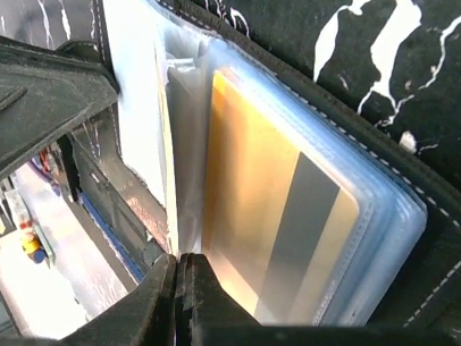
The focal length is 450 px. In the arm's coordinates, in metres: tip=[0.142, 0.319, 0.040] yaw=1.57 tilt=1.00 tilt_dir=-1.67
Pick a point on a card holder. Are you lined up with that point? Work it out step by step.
Card holder: at (444, 242)
Going straight down, the gripper lands at: (214, 242)
Offset right in the image ~ 0.061 m
Offset up in the image ~ 0.054 m
Image right, in the arm's axes = (cos(yaw), sin(yaw)) = (cos(1.57), sin(1.57)) = (0.001, 1.000)
Image up, in the arm's axes = (-sin(yaw), cos(yaw)) = (-1.000, 0.001)
Move = offset right * image right + offset up * image up = 0.061 * (0.001, 1.000) + 0.054 * (-1.000, 0.001) = (-0.054, 0.061) m
Goal = tip + move = (0.142, 0.319) + (-0.054, 0.061) = (0.088, 0.380) m
Length of the move = sqrt((-0.054)**2 + 0.061**2) = 0.081 m
Lined up (within 0.02 m)? 0.081 >= 0.02, so no
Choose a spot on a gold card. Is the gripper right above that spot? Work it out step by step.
Gold card: at (279, 219)
Going straight down, the gripper lands at: (214, 242)
Offset right in the image ~ 0.026 m
Offset up in the image ~ 0.034 m
Image right, in the arm's axes = (cos(yaw), sin(yaw)) = (cos(1.57), sin(1.57)) = (0.001, 1.000)
Image up, in the arm's axes = (-sin(yaw), cos(yaw)) = (-1.000, 0.001)
Move = offset right * image right + offset up * image up = 0.026 * (0.001, 1.000) + 0.034 * (-1.000, 0.001) = (-0.034, 0.026) m
Goal = tip + move = (0.142, 0.319) + (-0.034, 0.026) = (0.108, 0.345) m
Length of the move = sqrt((-0.034)**2 + 0.026**2) = 0.043 m
Lined up (within 0.02 m)? 0.043 >= 0.02, so no
